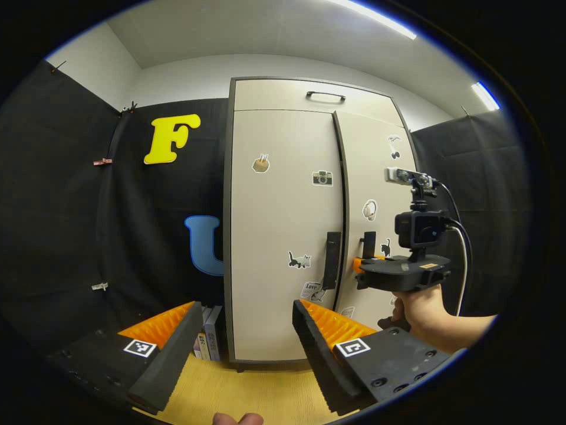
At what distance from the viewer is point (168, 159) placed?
0.747 metres

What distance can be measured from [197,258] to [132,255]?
348 mm

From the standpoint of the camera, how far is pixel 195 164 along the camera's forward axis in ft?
2.565

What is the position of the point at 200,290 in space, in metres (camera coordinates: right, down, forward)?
(-0.383, 0.437, 0.780)

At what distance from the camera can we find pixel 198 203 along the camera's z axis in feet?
2.568

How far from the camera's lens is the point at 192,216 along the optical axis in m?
0.778

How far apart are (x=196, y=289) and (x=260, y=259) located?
1.969 ft

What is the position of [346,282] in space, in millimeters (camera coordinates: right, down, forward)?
(165, 191, 421)

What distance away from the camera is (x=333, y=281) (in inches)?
15.24

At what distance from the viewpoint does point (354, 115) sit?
446mm

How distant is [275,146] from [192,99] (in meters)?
0.857

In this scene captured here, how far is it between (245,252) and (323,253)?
0.585ft

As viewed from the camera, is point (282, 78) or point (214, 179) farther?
point (214, 179)

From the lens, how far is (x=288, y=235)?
415 millimetres

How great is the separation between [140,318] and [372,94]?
1.576 meters

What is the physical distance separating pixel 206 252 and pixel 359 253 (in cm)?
65.4

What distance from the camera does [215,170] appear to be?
2.628ft

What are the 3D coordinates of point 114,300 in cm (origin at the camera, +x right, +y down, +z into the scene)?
(-87.2, 55.2, 60.1)

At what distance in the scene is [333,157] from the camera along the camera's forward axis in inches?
17.08

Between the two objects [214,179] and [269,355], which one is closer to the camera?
[269,355]
